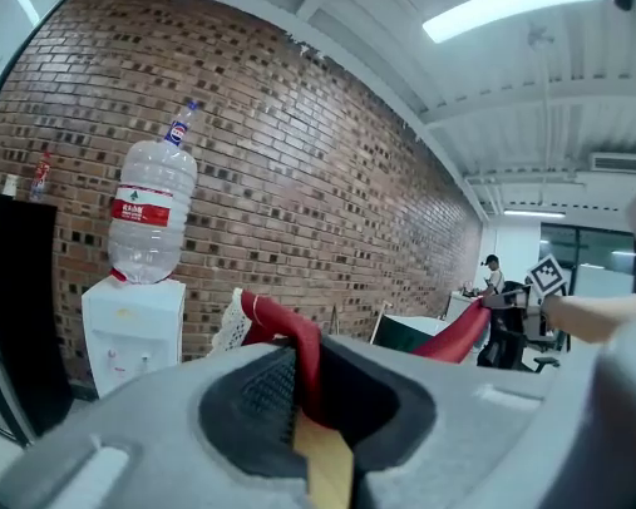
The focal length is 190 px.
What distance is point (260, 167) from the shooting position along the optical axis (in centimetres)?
89.6

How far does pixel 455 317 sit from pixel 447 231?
1521mm

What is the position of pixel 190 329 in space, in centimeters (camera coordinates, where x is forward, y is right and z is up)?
(82.0, -64.4, -38.7)

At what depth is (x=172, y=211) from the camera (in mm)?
480

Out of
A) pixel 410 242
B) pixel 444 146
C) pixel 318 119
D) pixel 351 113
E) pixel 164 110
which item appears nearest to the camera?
pixel 164 110

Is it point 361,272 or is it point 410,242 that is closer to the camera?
point 361,272

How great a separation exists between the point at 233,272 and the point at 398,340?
1364 millimetres

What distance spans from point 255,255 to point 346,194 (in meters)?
0.721

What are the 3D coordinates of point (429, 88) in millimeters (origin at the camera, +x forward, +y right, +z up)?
(1406, 1187, 1719)

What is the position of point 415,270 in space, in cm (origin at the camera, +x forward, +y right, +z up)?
(193.0, 105.8, -17.7)

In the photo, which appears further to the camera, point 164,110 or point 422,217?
point 422,217

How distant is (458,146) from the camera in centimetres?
212.3

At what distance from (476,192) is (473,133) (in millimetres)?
1522

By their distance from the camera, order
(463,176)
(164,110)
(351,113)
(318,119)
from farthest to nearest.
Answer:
(463,176) > (351,113) > (318,119) > (164,110)

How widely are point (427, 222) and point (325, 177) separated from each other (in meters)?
1.441

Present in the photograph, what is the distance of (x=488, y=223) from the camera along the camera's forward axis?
3.634 meters

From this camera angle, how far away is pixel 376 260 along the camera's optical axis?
4.978 ft

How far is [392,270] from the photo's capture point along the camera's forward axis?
1.664 meters

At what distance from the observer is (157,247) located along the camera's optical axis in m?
0.476

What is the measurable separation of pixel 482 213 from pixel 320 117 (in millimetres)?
4161

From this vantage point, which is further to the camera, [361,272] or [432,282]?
[432,282]

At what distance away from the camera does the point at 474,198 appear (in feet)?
9.187

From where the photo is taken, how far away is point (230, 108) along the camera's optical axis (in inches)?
29.43
